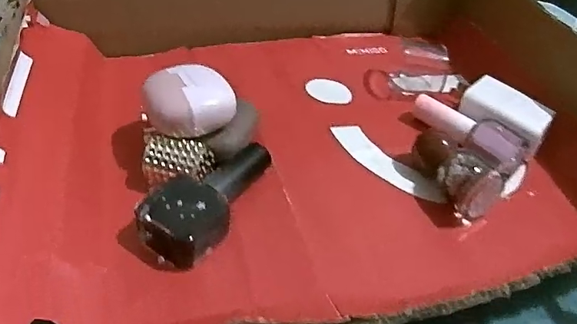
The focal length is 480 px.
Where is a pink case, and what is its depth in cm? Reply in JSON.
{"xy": [189, 100], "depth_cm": 22.5}
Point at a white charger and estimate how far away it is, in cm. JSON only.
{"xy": [506, 107], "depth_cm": 26.8}
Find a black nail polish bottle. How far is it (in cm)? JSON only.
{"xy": [191, 211], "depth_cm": 20.5}
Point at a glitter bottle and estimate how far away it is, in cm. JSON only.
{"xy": [468, 180], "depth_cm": 21.8}
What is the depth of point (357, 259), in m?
0.213
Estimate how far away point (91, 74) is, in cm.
30.4
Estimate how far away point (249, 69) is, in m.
0.329
